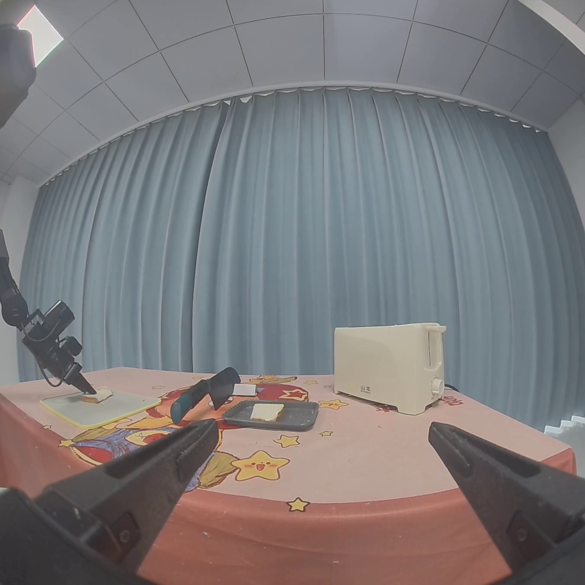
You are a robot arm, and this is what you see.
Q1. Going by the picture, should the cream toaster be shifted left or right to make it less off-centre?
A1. left

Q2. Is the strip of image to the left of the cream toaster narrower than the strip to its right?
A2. no

